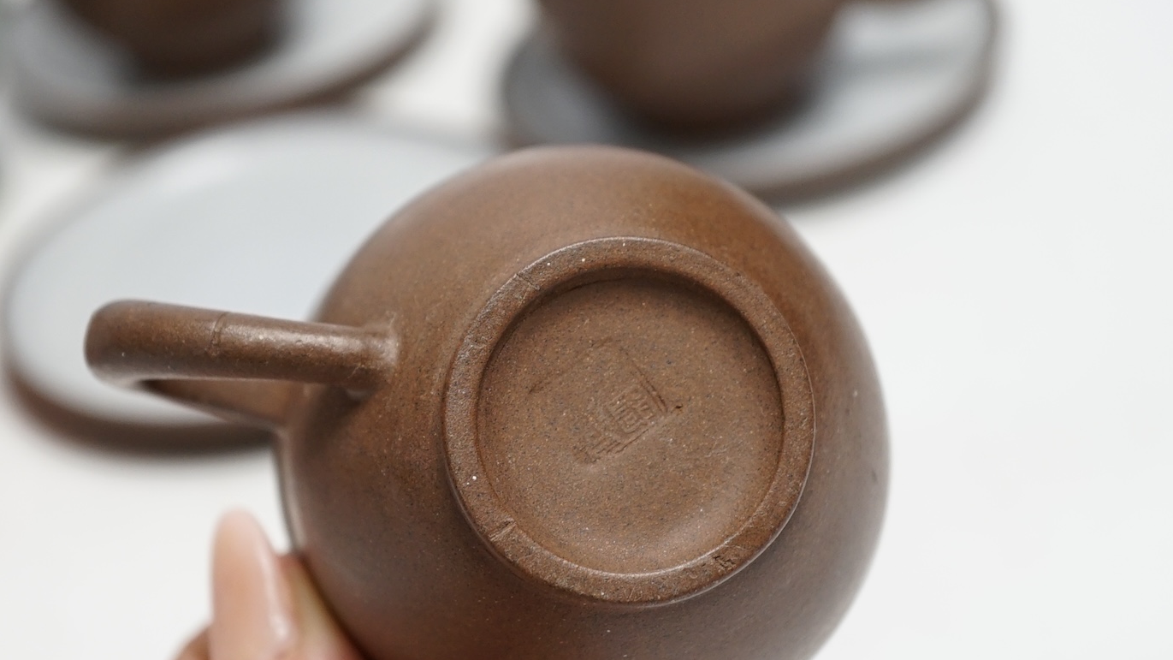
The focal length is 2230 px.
The camera is separated from the brown clay teacup at (560, 442) by 0.294 m.
The teacup handle at (230, 358) appears at a camera distance of 0.293 m.
From the camera's viewpoint, the farther of the surface at (501, 483) and the surface at (1165, 157) is the surface at (1165, 157).
The distance from the camera to the white glazed saucer at (209, 247) is 0.462 m.
Measured in 3D, the distance from the teacup handle at (230, 358) to the surface at (1165, 157) is 0.245 m.
Relative to the camera, the surface at (133, 198) sits at a depth of 0.476 m.
The depth of the surface at (134, 3) is 0.503 m.
